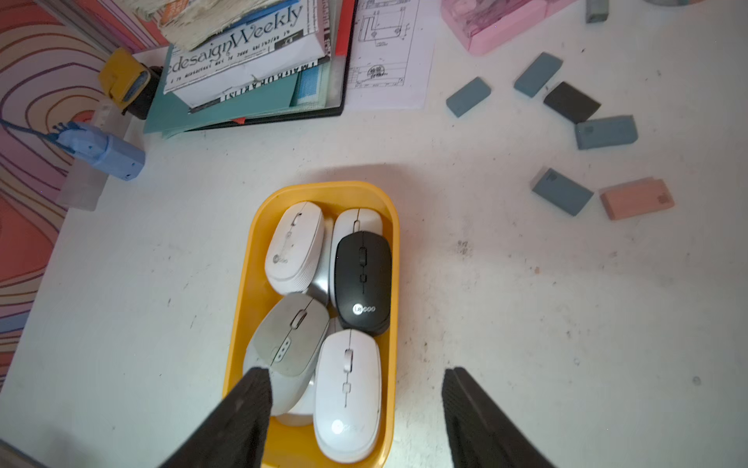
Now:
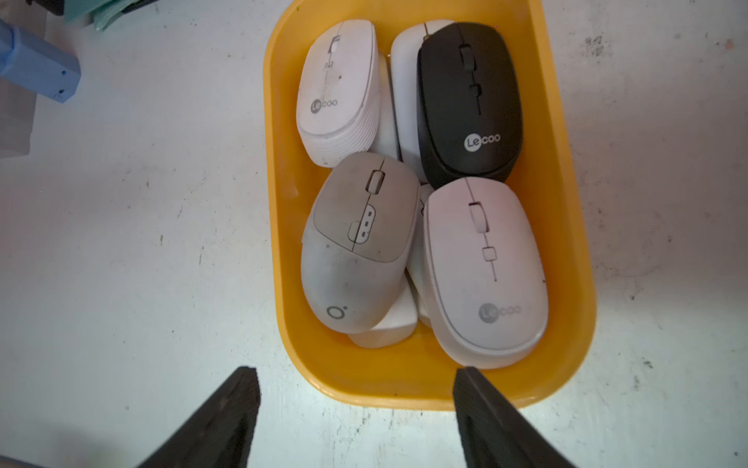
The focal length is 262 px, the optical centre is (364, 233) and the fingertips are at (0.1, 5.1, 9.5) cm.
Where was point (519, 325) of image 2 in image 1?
[355, 438]
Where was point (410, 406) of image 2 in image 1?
out of view
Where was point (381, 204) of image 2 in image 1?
[296, 337]
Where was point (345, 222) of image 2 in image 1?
[271, 346]
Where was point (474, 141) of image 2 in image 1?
[358, 309]
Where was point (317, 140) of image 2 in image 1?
[273, 280]
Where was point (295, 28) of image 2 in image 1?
[275, 204]
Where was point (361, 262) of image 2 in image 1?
[275, 374]
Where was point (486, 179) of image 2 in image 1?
[363, 333]
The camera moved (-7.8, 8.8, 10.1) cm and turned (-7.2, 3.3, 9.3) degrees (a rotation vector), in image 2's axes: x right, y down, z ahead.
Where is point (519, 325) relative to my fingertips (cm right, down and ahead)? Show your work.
In image 1: (355, 438)
Lens distortion: small
Without the rotation = (355, 438) rotated by (7.2, -3.3, -9.3) degrees = (369, 390)
Parallax in x = 369 - 519 = -150 px
Pixels from centre = 369 - 364 = 5 px
Depth = (focal length * move right - pixels from centre * move ahead) / parallax = (262 * (-7.8) - 5 * 10.1) / (-150) = (-2043.6 - 50.5) / (-150) = -2094.1 / (-150) = 14.0 cm
Right of the camera ≈ 8.3 cm
Down from the camera ≈ 4.6 cm
Offset = (right, down, depth) - fingertips = (8.3, 4.6, 14.0) - (0.1, 5.1, 9.5) = (8.2, -0.5, 4.5) cm
Between the fingers? no
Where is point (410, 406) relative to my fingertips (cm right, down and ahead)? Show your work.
In image 1: out of view, so can't triangulate
Depth ≈ 14.3 cm
Right of the camera ≈ 2.5 cm
Down from the camera ≈ 8.8 cm
Offset = (right, down, depth) - fingertips = (2.5, 8.8, 14.3) - (0.1, 5.1, 9.5) = (2.4, 3.7, 4.8) cm
Between the fingers? no
